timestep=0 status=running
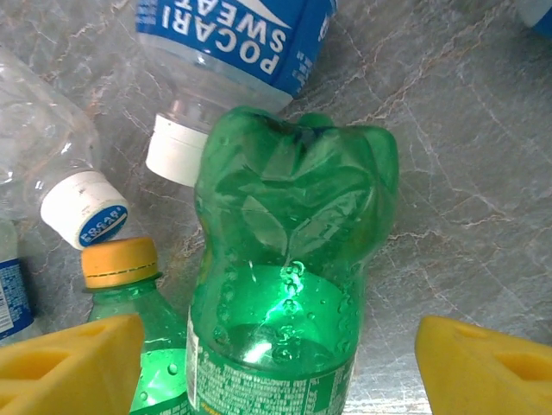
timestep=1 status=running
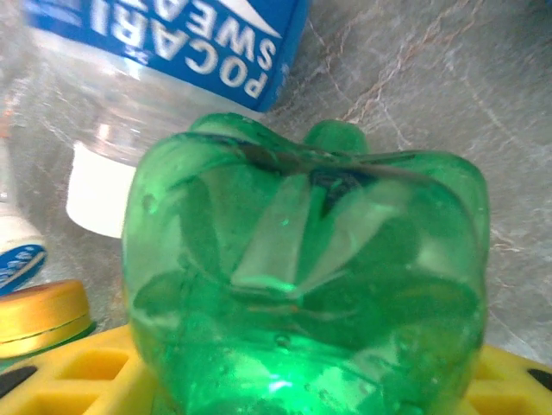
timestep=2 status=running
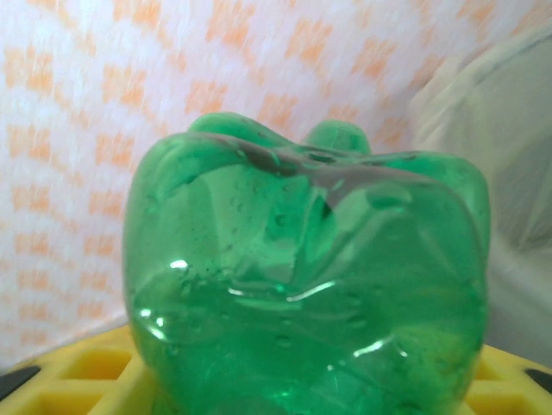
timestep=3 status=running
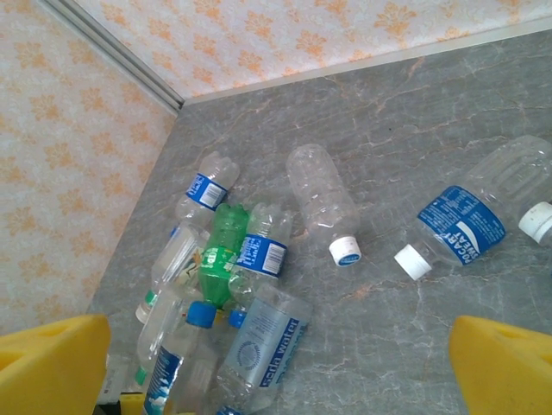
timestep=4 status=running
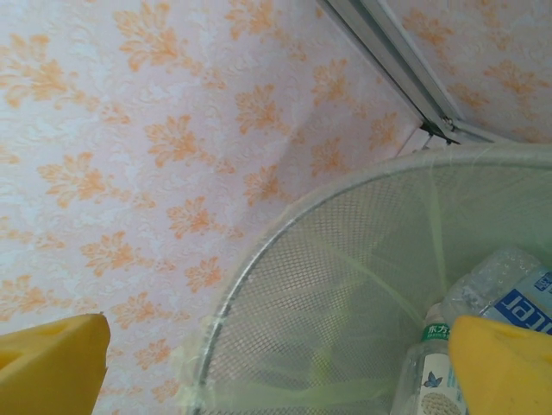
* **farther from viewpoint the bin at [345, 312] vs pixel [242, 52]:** pixel [242, 52]
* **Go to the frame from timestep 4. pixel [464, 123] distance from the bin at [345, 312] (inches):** 14
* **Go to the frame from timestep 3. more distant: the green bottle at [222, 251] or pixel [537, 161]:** green bottle at [222, 251]
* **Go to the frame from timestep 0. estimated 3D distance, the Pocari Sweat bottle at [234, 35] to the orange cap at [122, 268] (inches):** 4
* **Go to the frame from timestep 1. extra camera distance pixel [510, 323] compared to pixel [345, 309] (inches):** 2
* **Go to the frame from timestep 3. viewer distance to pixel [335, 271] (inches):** 16
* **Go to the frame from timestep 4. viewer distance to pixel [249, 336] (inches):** 8
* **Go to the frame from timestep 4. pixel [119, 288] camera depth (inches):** 15
